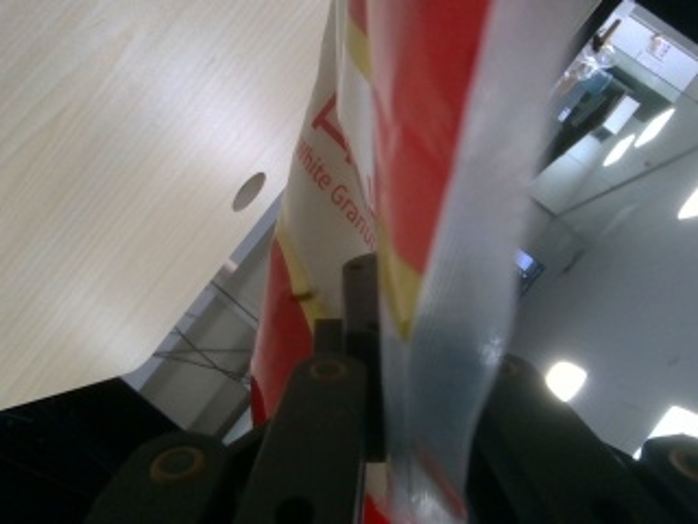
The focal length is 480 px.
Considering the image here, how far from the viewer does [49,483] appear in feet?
2.793

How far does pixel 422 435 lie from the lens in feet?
0.236

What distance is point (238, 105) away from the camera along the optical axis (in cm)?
37.7

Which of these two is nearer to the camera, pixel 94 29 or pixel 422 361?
pixel 422 361

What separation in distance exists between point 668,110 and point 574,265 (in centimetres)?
151.3

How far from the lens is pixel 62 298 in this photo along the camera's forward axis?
35.4 cm

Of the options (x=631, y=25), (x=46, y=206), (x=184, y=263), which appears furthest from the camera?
(x=631, y=25)

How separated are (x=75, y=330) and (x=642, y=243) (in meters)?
4.158

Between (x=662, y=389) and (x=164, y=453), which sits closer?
(x=164, y=453)

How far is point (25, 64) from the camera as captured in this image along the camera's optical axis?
0.659 ft

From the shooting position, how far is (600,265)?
3.931 metres

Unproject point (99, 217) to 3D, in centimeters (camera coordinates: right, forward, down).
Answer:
(-17.3, 32.4, -3.1)

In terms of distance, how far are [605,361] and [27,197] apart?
155.81 inches

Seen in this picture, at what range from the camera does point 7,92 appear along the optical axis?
20.3 cm

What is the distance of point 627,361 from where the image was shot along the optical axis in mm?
3373

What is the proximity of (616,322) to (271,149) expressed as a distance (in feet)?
12.420

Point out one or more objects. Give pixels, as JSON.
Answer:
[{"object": "bag", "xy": [402, 197]}]

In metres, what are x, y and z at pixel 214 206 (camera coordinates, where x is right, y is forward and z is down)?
(-0.134, 0.472, -0.056)
